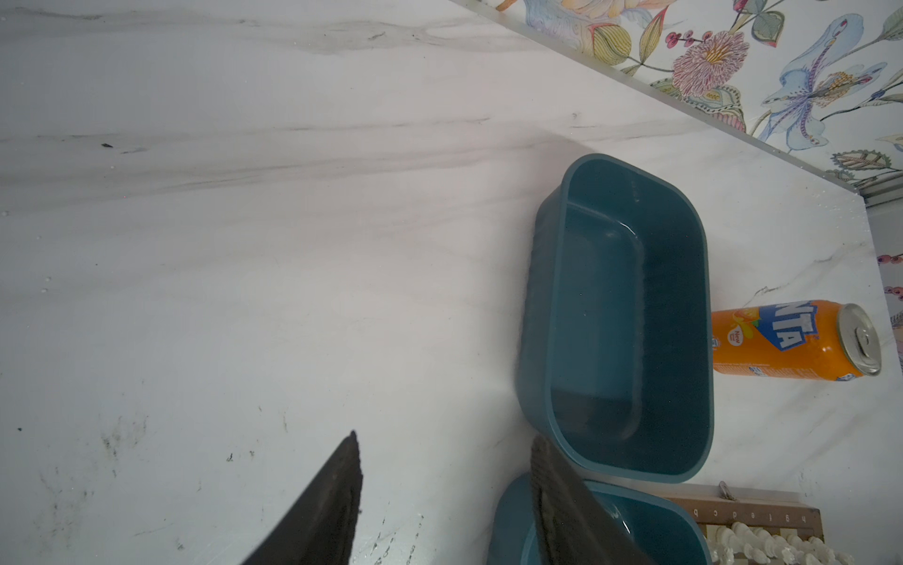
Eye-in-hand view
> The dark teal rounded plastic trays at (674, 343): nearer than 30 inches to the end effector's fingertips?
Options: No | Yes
Yes
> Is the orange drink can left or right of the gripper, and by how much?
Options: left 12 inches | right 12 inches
right 12 inches
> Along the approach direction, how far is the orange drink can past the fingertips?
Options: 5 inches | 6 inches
6 inches
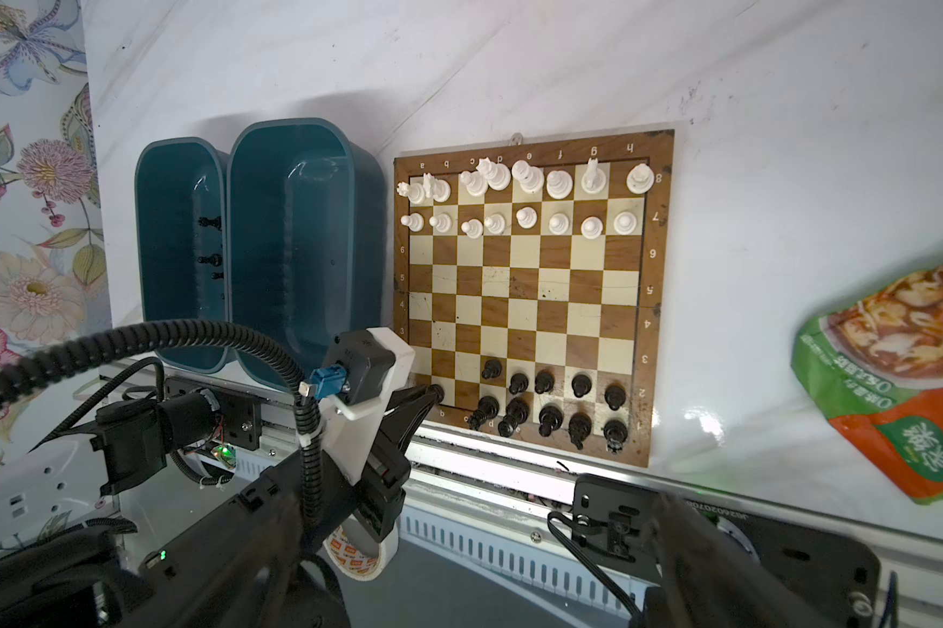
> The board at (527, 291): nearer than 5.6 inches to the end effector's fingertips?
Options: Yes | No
No
